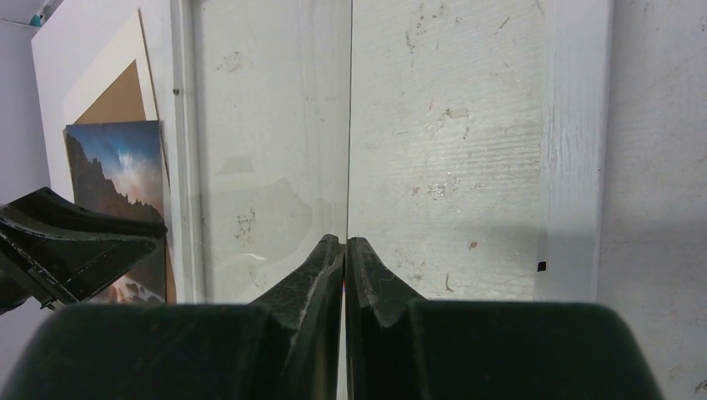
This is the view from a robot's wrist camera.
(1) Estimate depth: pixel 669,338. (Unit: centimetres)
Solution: 15.1cm
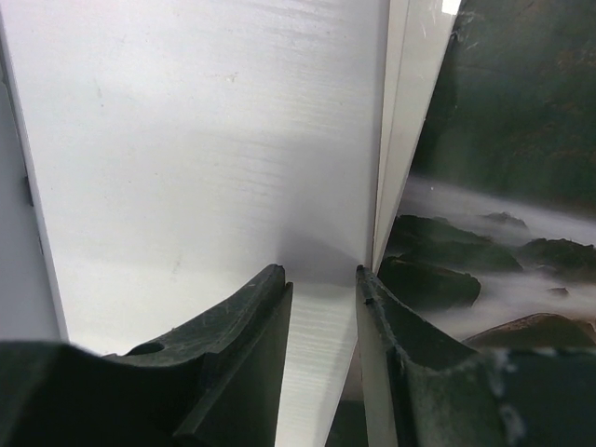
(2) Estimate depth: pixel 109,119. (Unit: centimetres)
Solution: 14.0cm
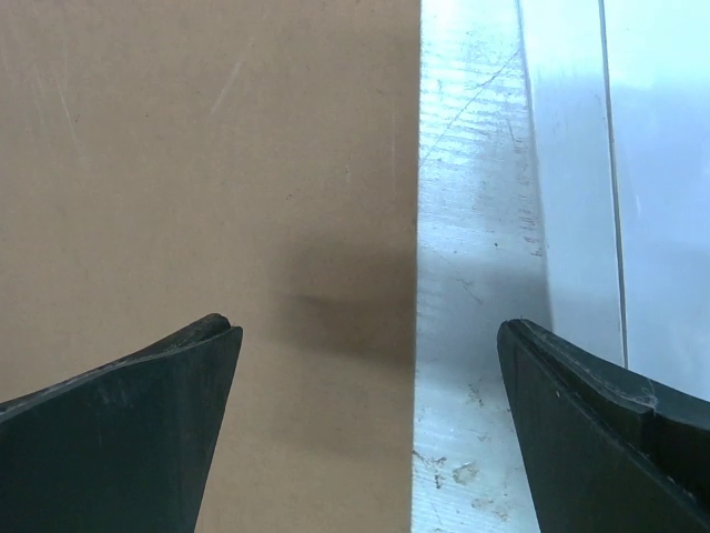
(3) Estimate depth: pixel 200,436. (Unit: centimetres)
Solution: 12.1cm
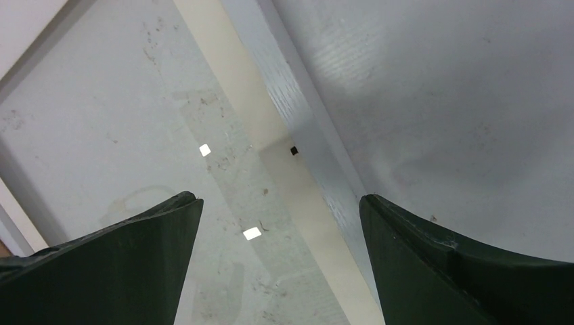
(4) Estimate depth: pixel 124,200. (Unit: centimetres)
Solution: 25.3cm
